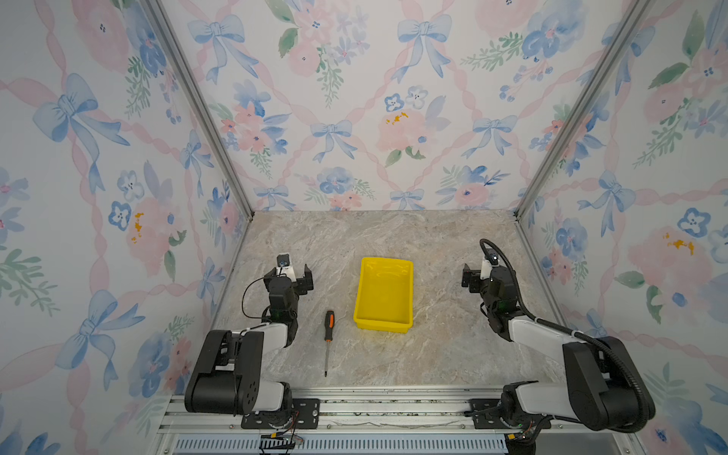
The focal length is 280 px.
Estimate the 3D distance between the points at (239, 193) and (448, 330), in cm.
94.7
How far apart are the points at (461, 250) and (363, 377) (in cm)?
59.3
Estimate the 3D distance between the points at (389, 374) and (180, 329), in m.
0.616
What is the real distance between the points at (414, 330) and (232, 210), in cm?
85.5
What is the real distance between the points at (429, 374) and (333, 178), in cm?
77.4
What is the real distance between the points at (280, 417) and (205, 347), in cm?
33.7
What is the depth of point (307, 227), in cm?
117.8
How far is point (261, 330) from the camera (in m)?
0.569
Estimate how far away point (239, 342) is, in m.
0.503
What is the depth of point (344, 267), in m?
1.051
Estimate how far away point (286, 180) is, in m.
1.129
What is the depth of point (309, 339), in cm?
88.6
